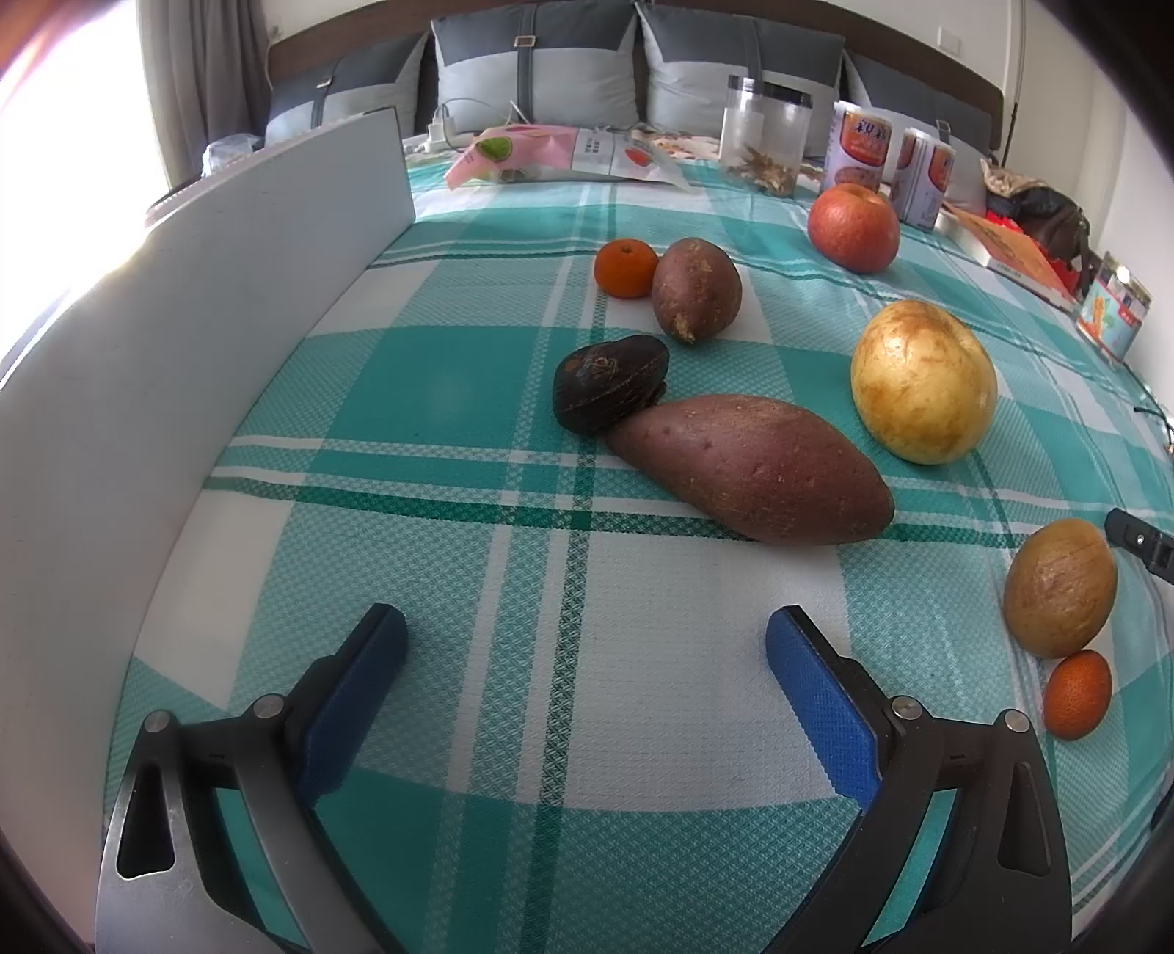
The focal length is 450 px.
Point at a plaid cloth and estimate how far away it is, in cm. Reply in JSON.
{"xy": [456, 382], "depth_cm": 17.0}
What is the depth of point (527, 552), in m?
0.126
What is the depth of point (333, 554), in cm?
12.5
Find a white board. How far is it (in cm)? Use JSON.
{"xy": [219, 293], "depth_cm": 13.2}
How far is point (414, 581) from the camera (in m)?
0.121
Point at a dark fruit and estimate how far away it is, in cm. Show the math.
Location: (608, 382)
Endpoints: (553, 415), (666, 345)
Apparent span = sqrt((666 - 553)**2 + (415 - 345)**2) = 133 px
True span ~ 4.3 cm
Distance from the camera = focal length * true span / apparent span = 450 * 4.3 / 133 = 14.5 cm
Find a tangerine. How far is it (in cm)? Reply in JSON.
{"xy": [624, 268], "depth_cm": 19.4}
